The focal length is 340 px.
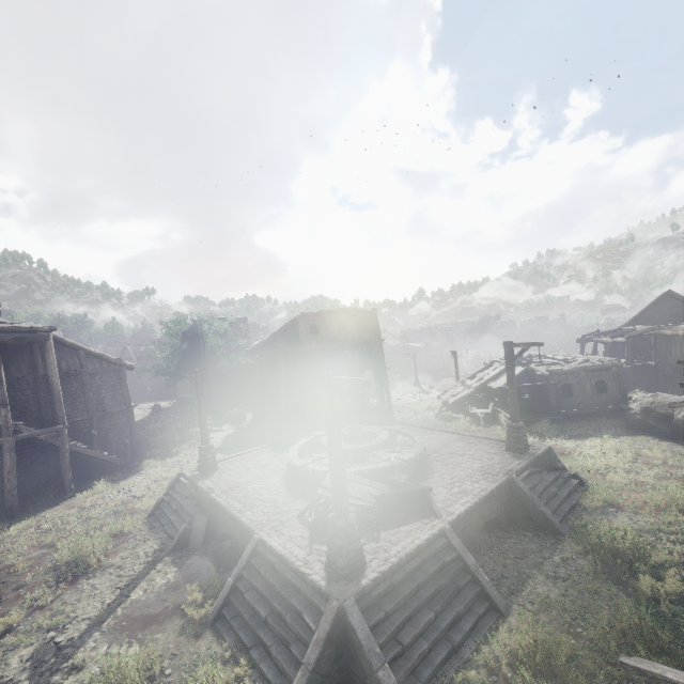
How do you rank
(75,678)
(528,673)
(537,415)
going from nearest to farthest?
(528,673)
(75,678)
(537,415)

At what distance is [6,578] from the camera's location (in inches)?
470

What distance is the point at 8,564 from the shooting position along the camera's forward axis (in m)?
12.7

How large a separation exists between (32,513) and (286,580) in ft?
53.6

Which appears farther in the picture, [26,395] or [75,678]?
[26,395]

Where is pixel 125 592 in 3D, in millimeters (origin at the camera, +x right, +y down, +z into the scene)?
(-6664, 7717, 10531)

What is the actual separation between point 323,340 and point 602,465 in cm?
1987

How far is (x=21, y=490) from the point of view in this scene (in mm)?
18812

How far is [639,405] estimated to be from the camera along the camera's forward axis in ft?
66.3

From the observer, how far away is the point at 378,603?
303 inches

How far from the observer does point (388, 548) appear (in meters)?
9.02

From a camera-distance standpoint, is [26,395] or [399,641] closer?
[399,641]

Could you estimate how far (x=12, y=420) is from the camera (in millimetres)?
18734

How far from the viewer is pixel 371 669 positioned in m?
6.62

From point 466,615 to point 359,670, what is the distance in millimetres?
2962

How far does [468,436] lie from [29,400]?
2444cm

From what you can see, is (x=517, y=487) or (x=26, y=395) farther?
(x=26, y=395)

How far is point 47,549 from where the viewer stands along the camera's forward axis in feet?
44.0

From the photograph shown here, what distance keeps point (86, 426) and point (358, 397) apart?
17.6 meters

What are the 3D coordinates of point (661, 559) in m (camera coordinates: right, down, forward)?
(8.95, 6.10, 9.59)

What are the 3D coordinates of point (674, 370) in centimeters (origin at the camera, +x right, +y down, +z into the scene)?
(2689, 229, 2762)

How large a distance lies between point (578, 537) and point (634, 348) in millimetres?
28783

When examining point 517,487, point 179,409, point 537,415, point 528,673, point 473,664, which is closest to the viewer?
point 528,673
